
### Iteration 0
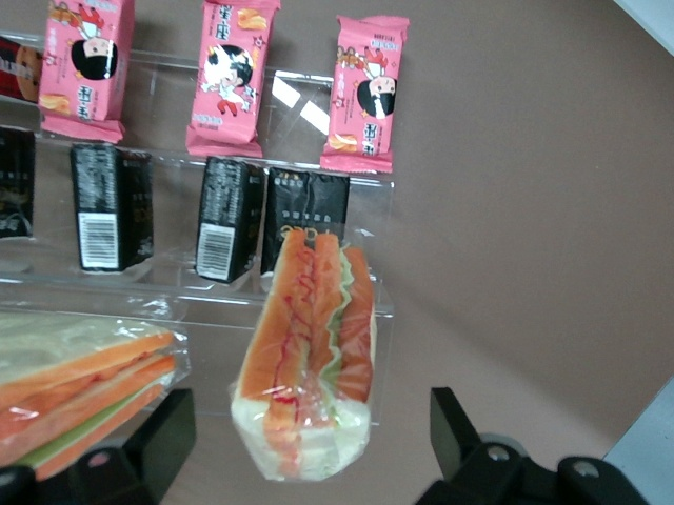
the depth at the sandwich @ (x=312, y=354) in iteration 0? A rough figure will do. approximately 15 cm

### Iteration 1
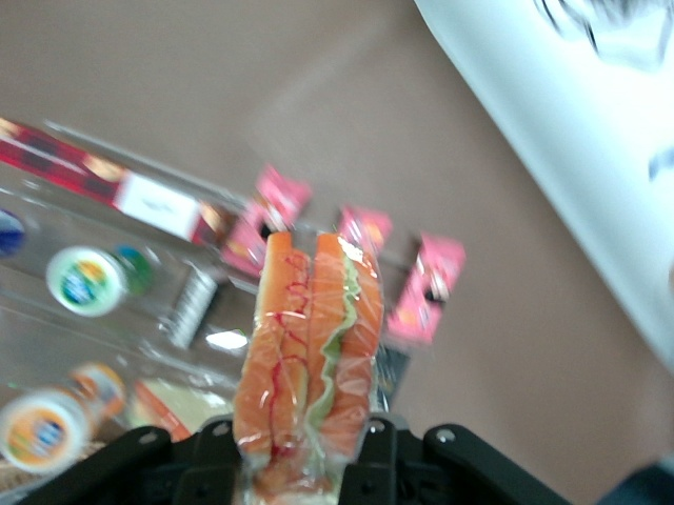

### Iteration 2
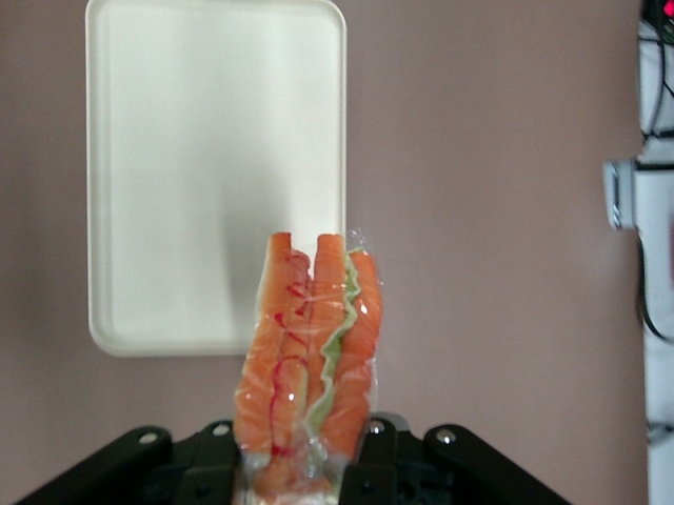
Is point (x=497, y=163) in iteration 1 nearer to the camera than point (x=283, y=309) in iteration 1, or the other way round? point (x=283, y=309) in iteration 1
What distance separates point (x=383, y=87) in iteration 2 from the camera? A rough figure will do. approximately 45 cm
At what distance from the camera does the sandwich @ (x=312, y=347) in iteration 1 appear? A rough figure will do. approximately 13 cm
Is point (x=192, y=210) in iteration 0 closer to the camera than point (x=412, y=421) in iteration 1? yes
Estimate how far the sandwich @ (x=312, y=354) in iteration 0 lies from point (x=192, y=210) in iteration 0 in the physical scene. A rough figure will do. approximately 26 cm
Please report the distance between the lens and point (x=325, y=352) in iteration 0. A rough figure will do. approximately 16 cm
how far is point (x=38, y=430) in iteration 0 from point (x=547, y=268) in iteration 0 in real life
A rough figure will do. approximately 41 cm
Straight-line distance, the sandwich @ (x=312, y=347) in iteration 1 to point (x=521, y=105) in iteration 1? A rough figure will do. approximately 51 cm
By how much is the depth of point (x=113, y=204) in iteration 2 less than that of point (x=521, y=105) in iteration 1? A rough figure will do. 9 cm
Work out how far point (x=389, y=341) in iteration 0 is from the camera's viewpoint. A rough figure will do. approximately 40 cm
